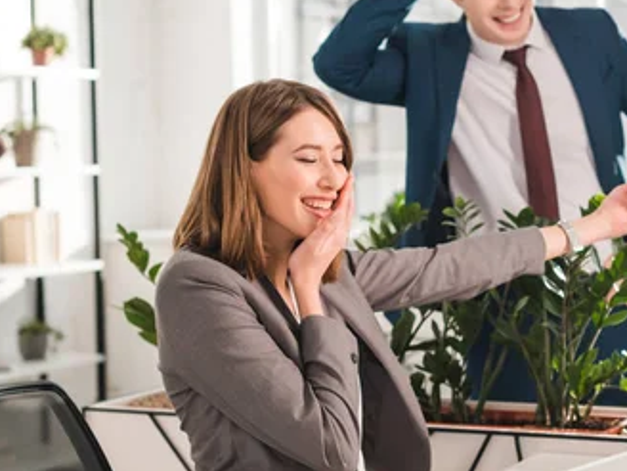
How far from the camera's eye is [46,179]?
550 centimetres

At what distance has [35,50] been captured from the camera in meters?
5.15

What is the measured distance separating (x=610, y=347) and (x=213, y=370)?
3.74 ft

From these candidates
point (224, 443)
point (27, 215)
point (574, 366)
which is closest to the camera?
point (224, 443)

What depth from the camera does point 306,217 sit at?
2.02 metres

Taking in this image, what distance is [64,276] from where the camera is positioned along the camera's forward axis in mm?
5609

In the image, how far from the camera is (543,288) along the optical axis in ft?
7.95

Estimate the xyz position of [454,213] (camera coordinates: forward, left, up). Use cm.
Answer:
(262, -24, 4)

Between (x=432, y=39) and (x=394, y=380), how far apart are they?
1027mm

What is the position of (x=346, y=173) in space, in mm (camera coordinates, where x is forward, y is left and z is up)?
(2060, -46, 85)

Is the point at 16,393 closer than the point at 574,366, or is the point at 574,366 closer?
the point at 16,393

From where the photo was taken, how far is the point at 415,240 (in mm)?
2848

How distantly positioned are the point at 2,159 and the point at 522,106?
274cm

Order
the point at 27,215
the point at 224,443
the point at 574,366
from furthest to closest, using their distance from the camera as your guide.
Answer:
the point at 27,215 → the point at 574,366 → the point at 224,443

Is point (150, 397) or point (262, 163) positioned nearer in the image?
point (262, 163)

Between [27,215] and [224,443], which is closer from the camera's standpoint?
[224,443]

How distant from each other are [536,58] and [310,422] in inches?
51.0

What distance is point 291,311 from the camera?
201 cm

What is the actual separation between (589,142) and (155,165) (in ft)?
11.0

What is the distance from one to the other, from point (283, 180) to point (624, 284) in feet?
2.23

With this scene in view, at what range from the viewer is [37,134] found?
512cm

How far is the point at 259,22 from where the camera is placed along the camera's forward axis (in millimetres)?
6034

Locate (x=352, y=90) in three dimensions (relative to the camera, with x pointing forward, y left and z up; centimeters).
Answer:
(293, -8, 28)
